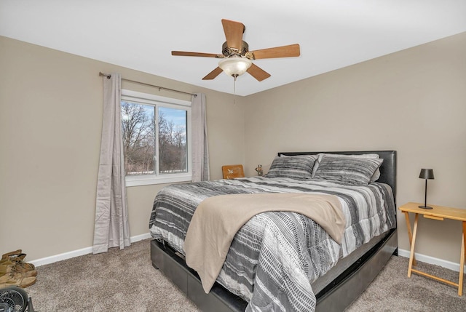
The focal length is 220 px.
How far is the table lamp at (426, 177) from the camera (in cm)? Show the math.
Endpoints: (426, 168), (425, 209)
True size ≈ 40.1 cm
Size in the image = sqrt((426 - 425)^2 + (209 - 168)^2) = 41 px
Distance = focal length * true size / size in the image = 220 * 40.1 / 41 = 215.2 cm
